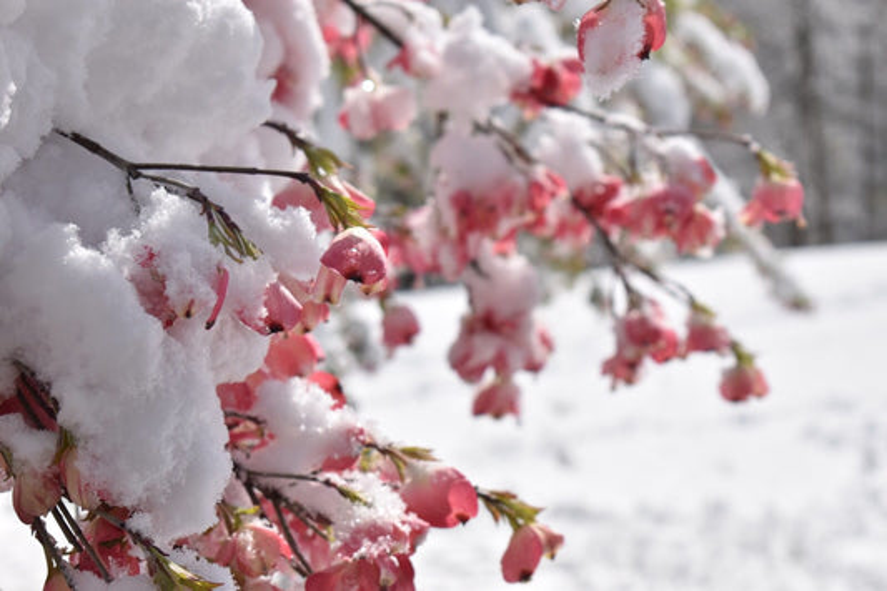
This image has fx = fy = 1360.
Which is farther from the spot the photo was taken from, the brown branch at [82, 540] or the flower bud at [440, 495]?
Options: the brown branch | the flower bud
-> the flower bud
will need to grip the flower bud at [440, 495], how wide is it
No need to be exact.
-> 3 cm
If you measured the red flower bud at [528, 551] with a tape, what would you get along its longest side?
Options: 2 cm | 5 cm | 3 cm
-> 3 cm
